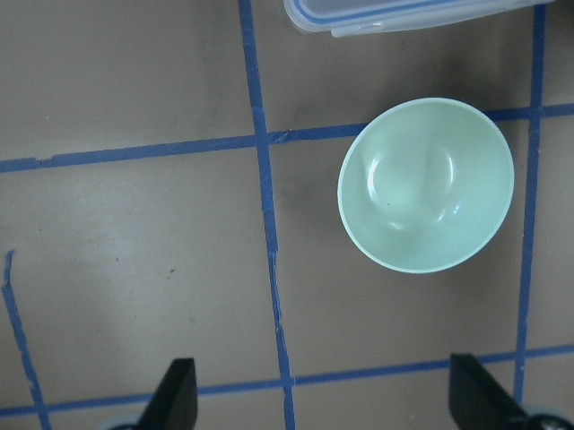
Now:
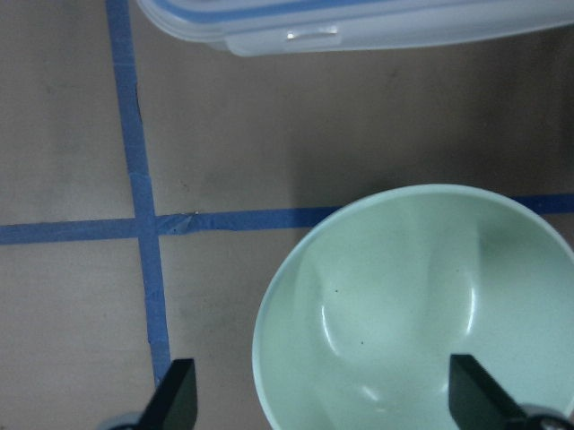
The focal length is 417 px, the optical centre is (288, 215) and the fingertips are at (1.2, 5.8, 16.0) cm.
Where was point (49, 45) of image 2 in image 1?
[205, 33]
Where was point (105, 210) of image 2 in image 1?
[237, 130]
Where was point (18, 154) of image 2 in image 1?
[187, 98]
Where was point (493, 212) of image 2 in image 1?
[459, 115]
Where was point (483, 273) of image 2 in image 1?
[457, 155]
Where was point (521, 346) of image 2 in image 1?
[479, 194]
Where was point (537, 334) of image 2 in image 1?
[487, 185]
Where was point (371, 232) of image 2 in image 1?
[393, 132]
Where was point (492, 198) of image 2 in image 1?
[458, 105]
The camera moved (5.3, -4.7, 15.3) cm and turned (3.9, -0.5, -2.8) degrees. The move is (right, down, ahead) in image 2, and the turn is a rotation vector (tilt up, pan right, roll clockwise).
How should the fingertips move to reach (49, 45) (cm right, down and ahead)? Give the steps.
Same point in image 1: (205, 33)
Lens distortion: small
Corrected for the turn = (205, 33) rotated by (-3.9, 0.5, 2.8) degrees = (219, 63)
Parallax in x = 219 - 49 = 170 px
Pixels from centre = 219 - 288 = -69 px
Depth = (focal length × move right - pixels from centre × move ahead) / parallax = (417 × 5.3 - (-69) × 15.3) / 170 = (2210.1 - (-1055.7)) / 170 = 3265.8 / 170 = 19.2 cm
Right of the camera = (x - centre x) × depth / focal length = (49 - 288) × 19.2 / 417 = -11.0 cm
Down from the camera = (y - centre y) × depth / focal length = (45 - 215) × 19.2 / 417 = -7.8 cm
From the fingertips = (right, down, depth) - fingertips = (-11.0, -7.8, 19.2) - (1.2, 5.8, 16.0) = (-12.2, -13.6, 3.2) cm
Between the fingers? no
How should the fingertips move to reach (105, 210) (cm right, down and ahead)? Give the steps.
Same point in image 1: (237, 130)
Lens distortion: small
Corrected for the turn = (237, 130) rotated by (-3.9, 0.5, 2.8) degrees = (245, 157)
Parallax in x = 245 - 105 = 140 px
Pixels from centre = 245 - 288 = -43 px
Depth = (focal length × move right - pixels from centre × move ahead) / parallax = (417 × 5.3 - (-43) × 15.3) / 140 = (2210.1 - (-657.9)) / 140 = 2868 / 140 = 20.5 cm
Right of the camera = (x - centre x) × depth / focal length = (105 - 288) × 20.5 / 417 = -9.0 cm
Down from the camera = (y - centre y) × depth / focal length = (210 - 215) × 20.5 / 417 = -0.2 cm
From the fingertips = (right, down, depth) - fingertips = (-9.0, -0.2, 20.5) - (1.2, 5.8, 16.0) = (-10.2, -6.0, 4.5) cm
Between the fingers? no
